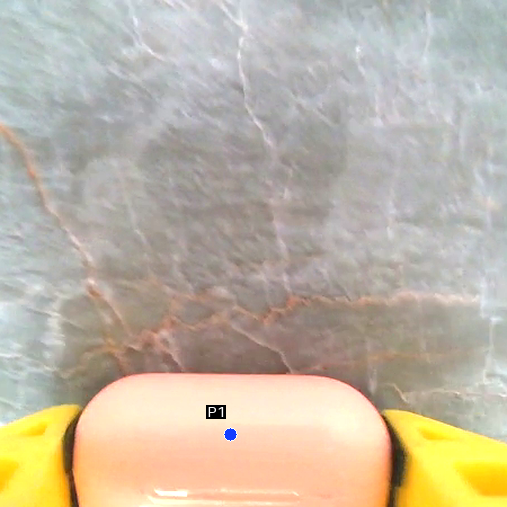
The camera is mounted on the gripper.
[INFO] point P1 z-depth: 0.073 m.
